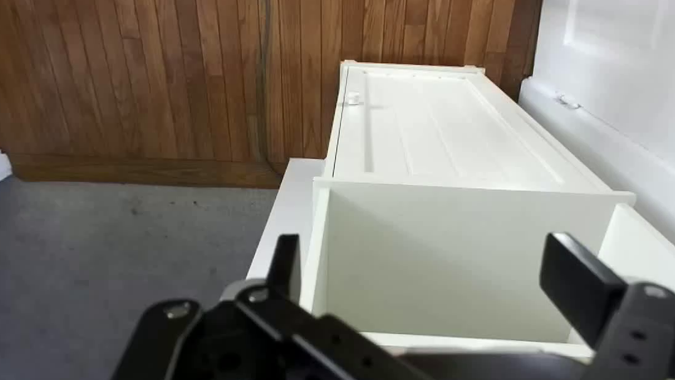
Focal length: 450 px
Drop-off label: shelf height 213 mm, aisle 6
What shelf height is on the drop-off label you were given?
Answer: 213 mm
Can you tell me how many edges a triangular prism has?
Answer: Nine edges
Work out how far the white cabinet at [432, 252] is from the camera's viewpoint. Measure in millimetres.
Answer: about 577 millimeters
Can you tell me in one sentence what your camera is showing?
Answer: My black gripper is in front of a white piece of furniture with an open, empty compartment and a panelled door with a small knob, near brown wood panelling and a grey floor.
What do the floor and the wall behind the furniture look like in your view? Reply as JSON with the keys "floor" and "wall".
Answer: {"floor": "grey", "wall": "brown wood panelling"}
So how far away from us is the spot at pixel [594, 115] in this picture (millimetres)?
Answer: about 948 millimeters
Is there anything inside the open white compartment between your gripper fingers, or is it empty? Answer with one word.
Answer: Empty
At what distance from the camera does the spot at pixel [245, 98] appear (millimetres)?
Answer: about 1423 millimeters
